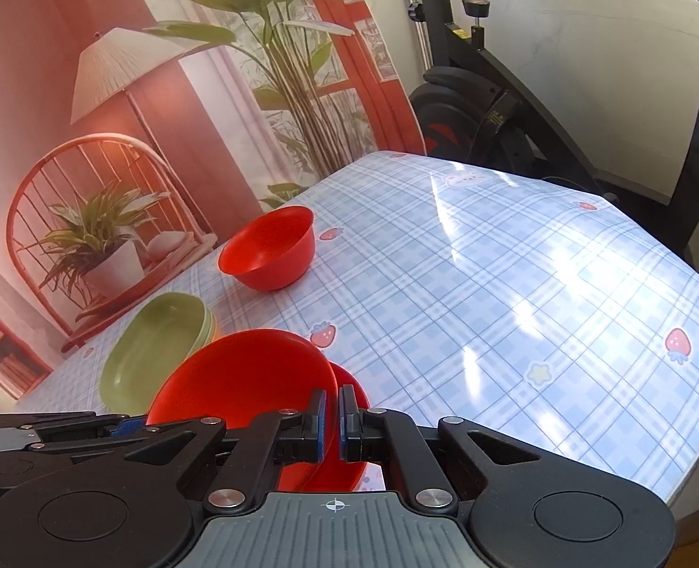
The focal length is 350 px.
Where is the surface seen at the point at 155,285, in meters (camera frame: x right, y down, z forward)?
(-0.424, -0.002, 0.691)

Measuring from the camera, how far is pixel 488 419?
0.204 meters

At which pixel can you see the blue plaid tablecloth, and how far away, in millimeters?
[513,284], 281 millimeters

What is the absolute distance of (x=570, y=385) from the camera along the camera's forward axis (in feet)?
0.645

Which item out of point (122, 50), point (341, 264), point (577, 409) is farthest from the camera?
point (122, 50)

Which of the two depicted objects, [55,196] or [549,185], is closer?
[549,185]

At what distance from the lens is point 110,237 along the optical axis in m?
0.604

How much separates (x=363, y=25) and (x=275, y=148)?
1.124 ft

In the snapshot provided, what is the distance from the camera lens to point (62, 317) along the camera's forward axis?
0.618 m

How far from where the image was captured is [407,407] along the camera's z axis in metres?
0.234

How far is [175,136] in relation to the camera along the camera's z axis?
1.910ft

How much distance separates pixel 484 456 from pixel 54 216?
792 millimetres

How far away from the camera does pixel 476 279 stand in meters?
0.300

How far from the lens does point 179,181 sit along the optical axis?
630mm

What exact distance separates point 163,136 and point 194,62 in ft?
0.519

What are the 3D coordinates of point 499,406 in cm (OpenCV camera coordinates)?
(10.0, 7.9, 20.8)

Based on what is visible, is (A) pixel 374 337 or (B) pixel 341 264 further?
(B) pixel 341 264

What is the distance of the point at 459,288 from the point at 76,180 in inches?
27.37
